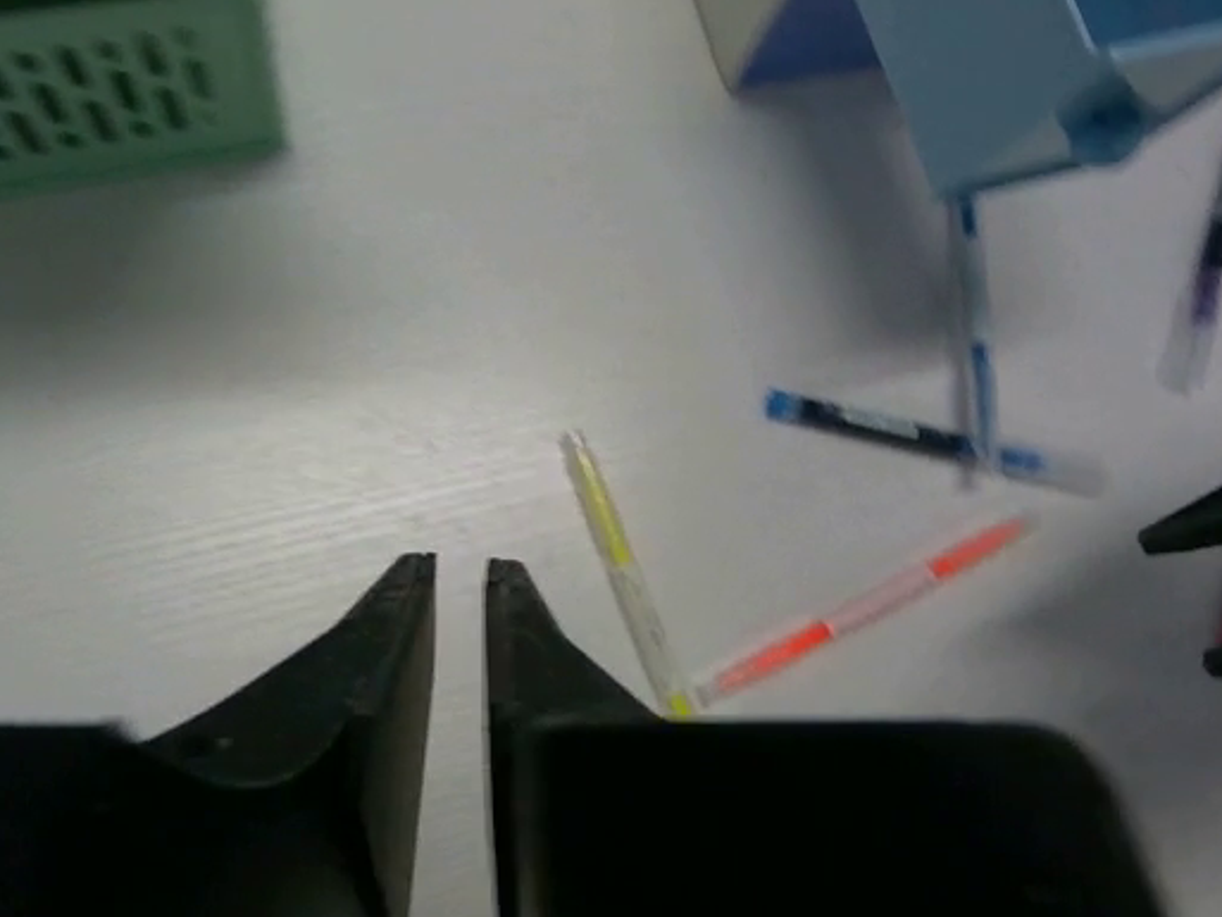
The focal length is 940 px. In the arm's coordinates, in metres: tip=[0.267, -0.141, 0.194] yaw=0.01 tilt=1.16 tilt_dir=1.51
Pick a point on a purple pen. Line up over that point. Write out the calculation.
Purple pen: at (1201, 313)
Where the gripper would land: (393, 661)
Error right in the image ≈ 0.338 m
Error up in the image ≈ 0.150 m
Image right, in the arm's axes = (cos(yaw), sin(yaw)) = (cos(0.01), sin(0.01)) = (1.000, 0.010)
Image up, in the arm's axes = (-sin(yaw), cos(yaw)) = (-0.010, 1.000)
Move = error right × image right + error up × image up = 0.338 × (1.000, 0.010) + 0.150 × (-0.010, 1.000) = (0.337, 0.153) m
Goal = tip + move = (0.267, -0.141) + (0.337, 0.153) = (0.604, 0.012) m
Distance to move = √(0.337² + 0.153²) = 0.370 m
Lined up to begin with (within 0.02 m)? 0.370 ≥ 0.02, so no
